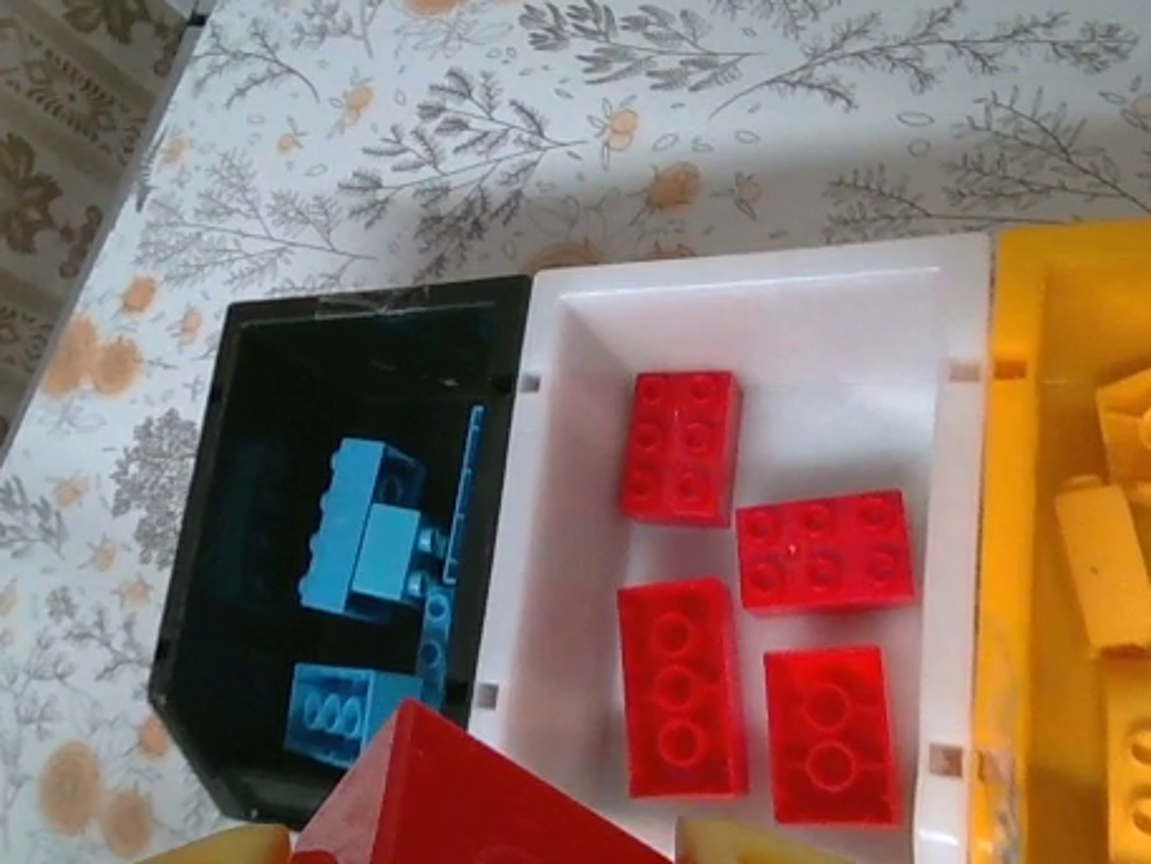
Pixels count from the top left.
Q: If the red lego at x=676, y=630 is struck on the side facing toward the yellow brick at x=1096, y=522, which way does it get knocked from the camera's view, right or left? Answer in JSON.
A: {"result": "left"}
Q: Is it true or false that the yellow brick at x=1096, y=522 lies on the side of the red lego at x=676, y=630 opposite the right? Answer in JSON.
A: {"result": "false"}
